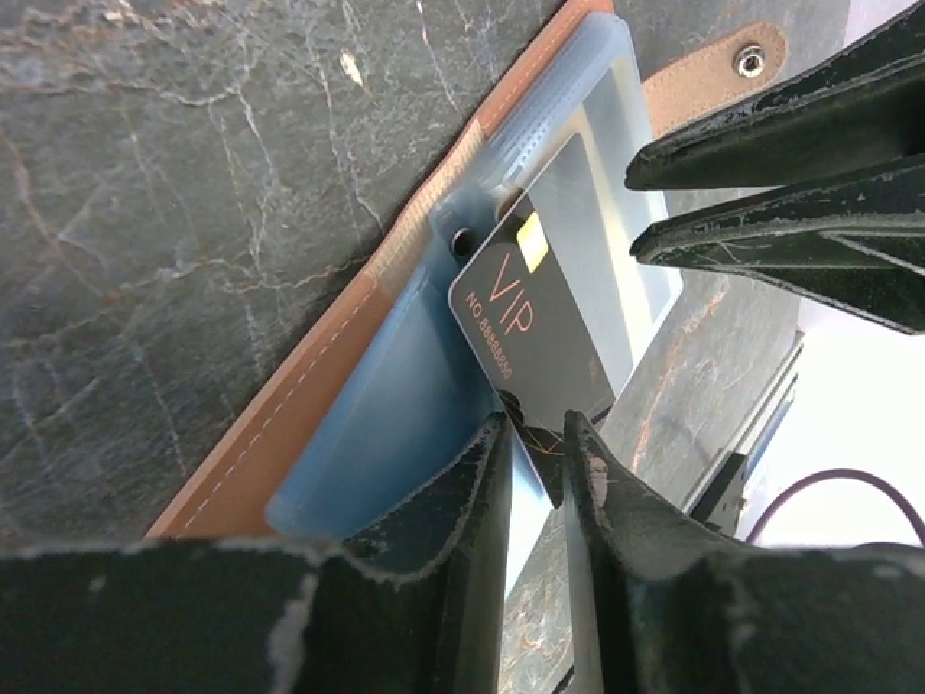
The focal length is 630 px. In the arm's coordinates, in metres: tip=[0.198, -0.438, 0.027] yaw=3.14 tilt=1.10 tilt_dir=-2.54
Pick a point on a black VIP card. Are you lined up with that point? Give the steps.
Black VIP card: pixel (509, 295)
Going straight down, the gripper lands at: (533, 426)
Error right in the picture: about -0.009 m
Error up in the picture: about 0.034 m
Picture right, in the arm's axes = (cos(yaw), sin(yaw)) = (cos(3.14), sin(3.14)) = (-1.000, 0.002)
Picture up, in the arm's axes = (-sin(yaw), cos(yaw)) = (-0.002, -1.000)
Move = error right * picture right + error up * picture up = -0.009 * (-1.000, 0.002) + 0.034 * (-0.002, -1.000) = (0.009, -0.034) m
Target = tip + move = (0.198, -0.438) + (0.009, -0.034) = (0.207, -0.472) m
Length of the move = sqrt(0.009^2 + (-0.034)^2) = 0.035 m
Lined up (within 0.02 m)? 0.035 >= 0.02, so no
